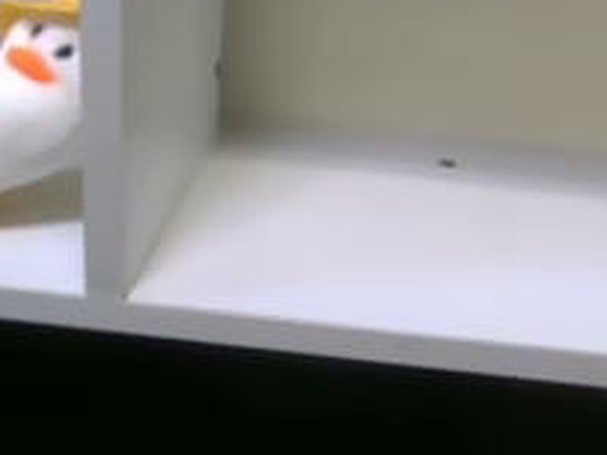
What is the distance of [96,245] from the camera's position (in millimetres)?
301

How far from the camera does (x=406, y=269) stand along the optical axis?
0.351 metres

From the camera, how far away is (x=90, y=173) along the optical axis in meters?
0.291

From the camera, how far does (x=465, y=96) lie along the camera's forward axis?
1.584ft

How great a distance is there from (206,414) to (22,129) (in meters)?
0.138

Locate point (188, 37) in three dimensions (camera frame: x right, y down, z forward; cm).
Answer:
(-4.4, -7.3, 38.0)

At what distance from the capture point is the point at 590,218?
1.350 feet

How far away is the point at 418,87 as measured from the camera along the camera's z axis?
0.483 meters

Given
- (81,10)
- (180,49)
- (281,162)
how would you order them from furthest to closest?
(281,162), (180,49), (81,10)

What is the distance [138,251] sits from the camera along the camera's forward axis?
316 mm

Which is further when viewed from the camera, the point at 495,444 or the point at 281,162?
the point at 281,162

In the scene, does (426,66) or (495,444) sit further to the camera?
(426,66)

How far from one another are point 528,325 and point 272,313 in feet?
0.280

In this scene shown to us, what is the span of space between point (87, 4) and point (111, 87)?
23 millimetres

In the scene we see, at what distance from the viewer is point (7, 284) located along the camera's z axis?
30.9cm

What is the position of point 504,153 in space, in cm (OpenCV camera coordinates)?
(9.9, -3.6, 48.2)

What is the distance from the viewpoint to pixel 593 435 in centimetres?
38.8

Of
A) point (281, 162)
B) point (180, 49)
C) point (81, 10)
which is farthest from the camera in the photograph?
point (281, 162)

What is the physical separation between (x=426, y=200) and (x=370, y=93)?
0.093 meters

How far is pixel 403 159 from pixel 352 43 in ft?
0.208

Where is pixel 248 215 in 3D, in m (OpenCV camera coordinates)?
(-0.021, -0.004, 0.384)

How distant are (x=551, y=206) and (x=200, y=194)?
0.151 meters

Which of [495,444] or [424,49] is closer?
[495,444]
